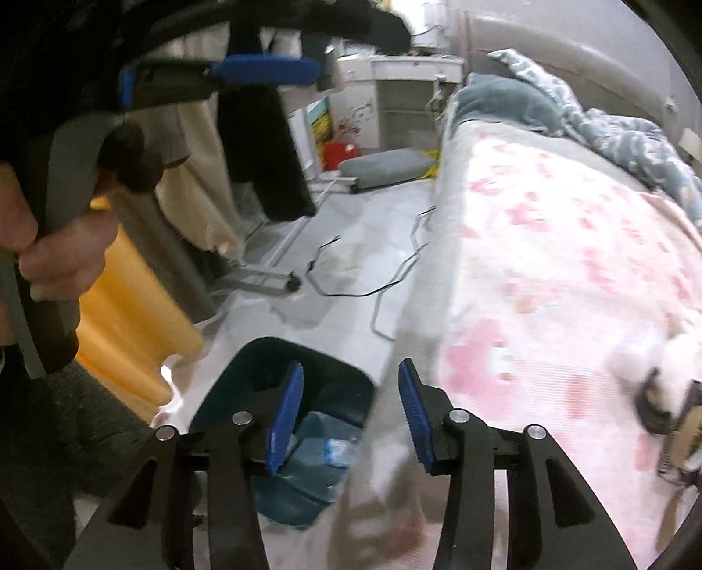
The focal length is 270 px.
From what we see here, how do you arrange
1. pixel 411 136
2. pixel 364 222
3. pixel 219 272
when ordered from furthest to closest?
pixel 411 136
pixel 364 222
pixel 219 272

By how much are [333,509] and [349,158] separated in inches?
62.63

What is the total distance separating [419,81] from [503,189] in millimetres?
1369

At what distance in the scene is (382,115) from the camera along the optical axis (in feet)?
4.439

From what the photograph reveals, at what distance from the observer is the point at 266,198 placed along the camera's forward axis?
572 millimetres

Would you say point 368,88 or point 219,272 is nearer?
point 219,272

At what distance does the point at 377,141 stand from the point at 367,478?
65.13 inches

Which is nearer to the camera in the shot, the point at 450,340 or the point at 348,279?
the point at 450,340

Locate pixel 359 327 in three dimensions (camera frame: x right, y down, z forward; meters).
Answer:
(0.023, 0.085, 0.718)

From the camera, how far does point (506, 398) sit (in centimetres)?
13.0

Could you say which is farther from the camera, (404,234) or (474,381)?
(404,234)

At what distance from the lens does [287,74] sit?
107 mm

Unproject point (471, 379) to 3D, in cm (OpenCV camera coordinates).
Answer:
(7.3, 5.1, 14.7)

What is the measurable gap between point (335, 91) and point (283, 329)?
89.6cm

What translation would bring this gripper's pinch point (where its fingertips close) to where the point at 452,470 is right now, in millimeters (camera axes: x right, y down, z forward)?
(28, 14, -68)

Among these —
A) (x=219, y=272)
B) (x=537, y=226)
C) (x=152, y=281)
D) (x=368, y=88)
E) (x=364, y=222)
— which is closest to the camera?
(x=537, y=226)

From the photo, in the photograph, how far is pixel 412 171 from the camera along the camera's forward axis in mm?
1246

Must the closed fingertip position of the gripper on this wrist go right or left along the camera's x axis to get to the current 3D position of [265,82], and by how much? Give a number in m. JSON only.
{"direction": "left", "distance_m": 0.046}

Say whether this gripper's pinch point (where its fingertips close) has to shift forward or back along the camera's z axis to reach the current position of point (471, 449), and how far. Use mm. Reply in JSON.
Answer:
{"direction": "back", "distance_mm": 68}

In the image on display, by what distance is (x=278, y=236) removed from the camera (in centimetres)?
103.2

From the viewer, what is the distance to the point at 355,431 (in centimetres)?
51.7

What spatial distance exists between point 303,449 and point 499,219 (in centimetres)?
54.5

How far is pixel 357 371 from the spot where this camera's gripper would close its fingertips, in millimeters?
204

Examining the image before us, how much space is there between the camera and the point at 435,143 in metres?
1.487

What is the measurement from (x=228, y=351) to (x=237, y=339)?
0.047 metres

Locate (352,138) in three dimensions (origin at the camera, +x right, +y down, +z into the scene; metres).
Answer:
(0.013, -0.952, 1.439)

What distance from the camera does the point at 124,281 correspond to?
449mm
